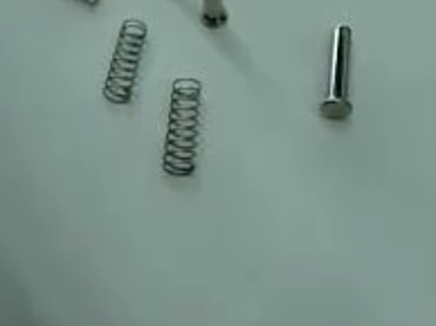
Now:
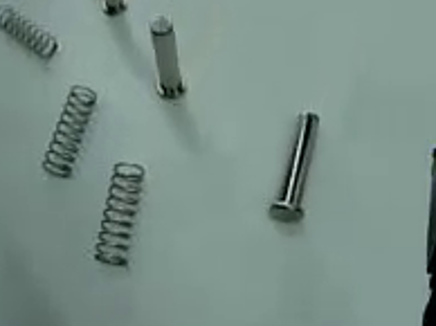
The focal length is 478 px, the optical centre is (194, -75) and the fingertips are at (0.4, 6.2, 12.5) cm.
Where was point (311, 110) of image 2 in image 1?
[343, 23]
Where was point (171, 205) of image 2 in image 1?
[226, 117]
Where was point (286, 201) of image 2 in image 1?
[335, 97]
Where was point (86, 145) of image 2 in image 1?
[141, 73]
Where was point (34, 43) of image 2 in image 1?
out of view
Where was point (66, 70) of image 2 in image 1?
[112, 12]
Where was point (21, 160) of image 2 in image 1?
[79, 92]
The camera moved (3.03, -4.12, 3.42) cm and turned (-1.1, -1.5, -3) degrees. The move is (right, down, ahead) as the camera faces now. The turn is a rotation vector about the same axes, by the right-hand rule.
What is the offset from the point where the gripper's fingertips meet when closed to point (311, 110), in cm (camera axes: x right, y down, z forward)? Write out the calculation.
In image 1: (343, 23)
Lens distortion: too large to triangulate
Depth by eye ≈ 24.6 cm
Right of the camera ≈ 6.5 cm
Down from the camera ≈ 10.3 cm
From the fingertips = (right, down, depth) − fingertips = (6.5, 10.3, 24.6) − (0.4, 6.2, 12.5) = (6.1, 4.1, 12.1) cm
Between the fingers? no
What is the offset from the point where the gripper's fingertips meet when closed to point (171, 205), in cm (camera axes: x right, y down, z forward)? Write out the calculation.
In image 1: (226, 117)
Lens distortion: too large to triangulate
Depth by eye ≈ 20.6 cm
Right of the camera ≈ -1.1 cm
Down from the camera ≈ 13.8 cm
From the fingertips = (right, down, depth) − fingertips = (-1.1, 13.8, 20.6) − (0.4, 6.2, 12.5) = (-1.5, 7.6, 8.1) cm
Between the fingers? no
